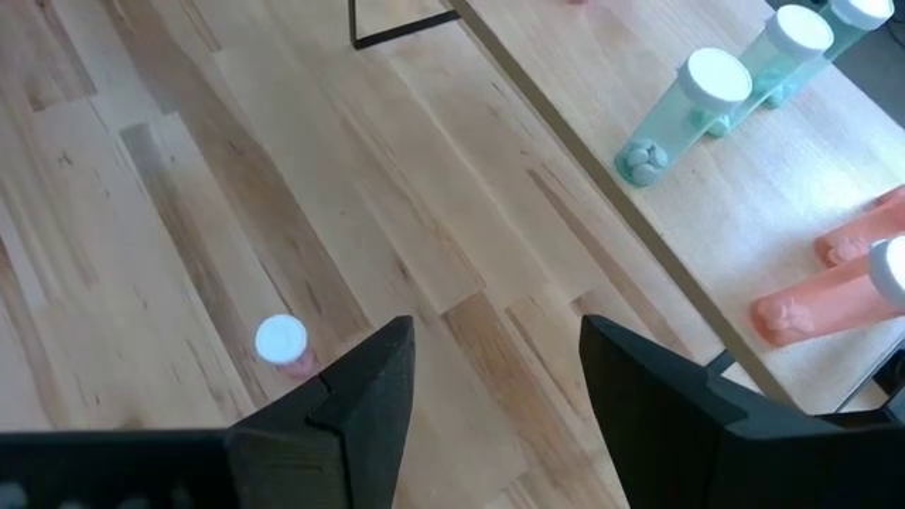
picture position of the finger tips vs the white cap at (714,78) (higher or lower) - Lower.
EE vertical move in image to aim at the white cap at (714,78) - Up.
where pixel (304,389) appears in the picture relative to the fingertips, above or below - Below.
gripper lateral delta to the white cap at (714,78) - 8.2 centimetres right.
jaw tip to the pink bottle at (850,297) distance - 13.9 centimetres.
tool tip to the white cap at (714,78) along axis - 8.3 centimetres.
